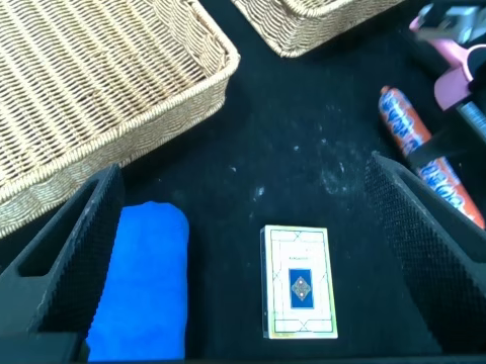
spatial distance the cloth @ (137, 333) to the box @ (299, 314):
134 mm.
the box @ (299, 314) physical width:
63 mm.
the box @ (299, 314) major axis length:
94 mm.
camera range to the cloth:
222 mm.
